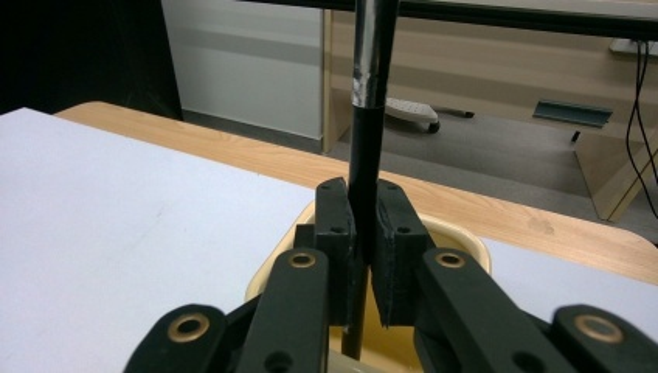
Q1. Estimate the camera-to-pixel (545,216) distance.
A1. 35.0 cm

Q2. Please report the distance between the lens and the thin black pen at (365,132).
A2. 8.3 cm

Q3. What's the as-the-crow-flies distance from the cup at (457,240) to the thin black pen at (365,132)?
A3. 8.7 cm

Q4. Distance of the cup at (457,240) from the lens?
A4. 14.7 cm

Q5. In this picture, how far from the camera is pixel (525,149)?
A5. 168.5 cm

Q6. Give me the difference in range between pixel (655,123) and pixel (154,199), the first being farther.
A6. 69.6 cm

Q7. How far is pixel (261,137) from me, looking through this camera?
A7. 162.1 cm

